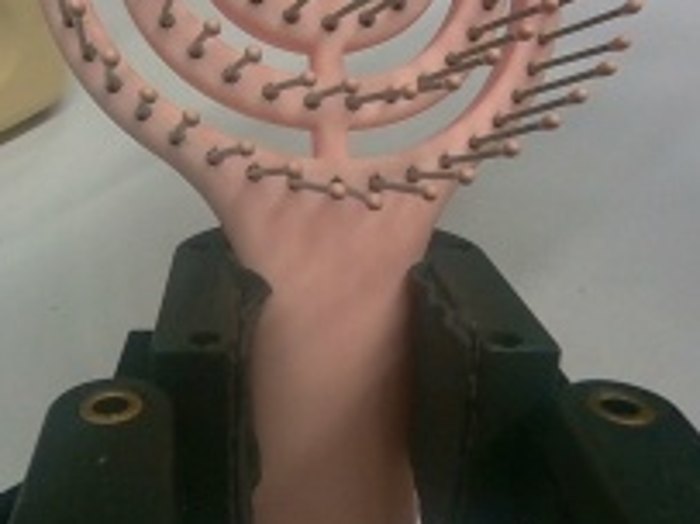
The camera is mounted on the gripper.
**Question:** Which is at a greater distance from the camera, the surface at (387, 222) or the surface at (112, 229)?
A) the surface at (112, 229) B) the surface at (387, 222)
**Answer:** A)

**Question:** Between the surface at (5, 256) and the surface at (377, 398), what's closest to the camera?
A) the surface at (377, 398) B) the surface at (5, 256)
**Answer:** A)

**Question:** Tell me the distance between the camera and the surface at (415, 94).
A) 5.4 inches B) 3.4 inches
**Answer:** B)

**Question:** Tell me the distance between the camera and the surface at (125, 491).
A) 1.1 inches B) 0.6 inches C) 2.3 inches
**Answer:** C)

